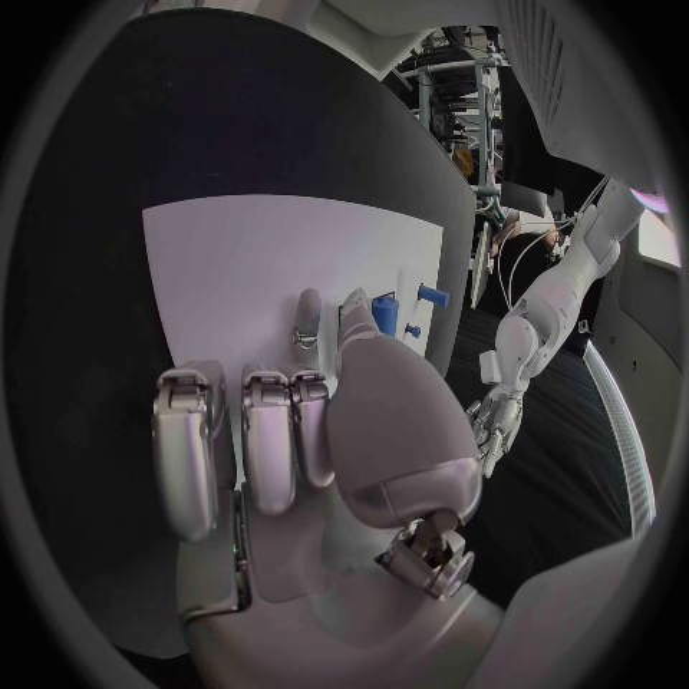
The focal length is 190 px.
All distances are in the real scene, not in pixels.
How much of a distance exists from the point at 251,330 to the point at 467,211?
61.4 centimetres

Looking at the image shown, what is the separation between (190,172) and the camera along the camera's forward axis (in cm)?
6.4

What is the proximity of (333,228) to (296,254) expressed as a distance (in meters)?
0.037

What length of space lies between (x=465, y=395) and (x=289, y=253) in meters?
1.379

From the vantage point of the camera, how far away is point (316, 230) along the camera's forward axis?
0.423 feet

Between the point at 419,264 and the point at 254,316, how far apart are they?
0.234 metres

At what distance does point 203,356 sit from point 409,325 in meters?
0.254

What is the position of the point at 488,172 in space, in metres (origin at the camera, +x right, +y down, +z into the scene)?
(0.822, -0.756, 0.708)

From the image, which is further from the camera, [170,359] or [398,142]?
[398,142]

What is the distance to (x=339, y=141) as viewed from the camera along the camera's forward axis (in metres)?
0.119

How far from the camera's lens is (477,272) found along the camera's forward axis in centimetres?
131.0

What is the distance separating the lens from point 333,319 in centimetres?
16.3

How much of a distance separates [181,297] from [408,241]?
0.773 feet

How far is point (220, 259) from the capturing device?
8.9cm

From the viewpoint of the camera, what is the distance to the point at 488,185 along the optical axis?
705 mm

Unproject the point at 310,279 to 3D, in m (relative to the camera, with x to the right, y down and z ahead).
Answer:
(-0.021, -0.038, 0.137)

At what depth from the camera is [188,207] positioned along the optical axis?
0.069m

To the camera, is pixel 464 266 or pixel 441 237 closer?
pixel 441 237

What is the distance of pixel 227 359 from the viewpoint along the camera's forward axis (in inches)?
4.18

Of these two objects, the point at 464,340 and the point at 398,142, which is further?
the point at 464,340

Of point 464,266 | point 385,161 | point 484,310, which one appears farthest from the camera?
point 484,310

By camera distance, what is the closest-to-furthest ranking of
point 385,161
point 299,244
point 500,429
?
point 299,244 < point 385,161 < point 500,429

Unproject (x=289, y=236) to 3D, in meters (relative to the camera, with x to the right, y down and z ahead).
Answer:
(-0.033, -0.056, 0.115)
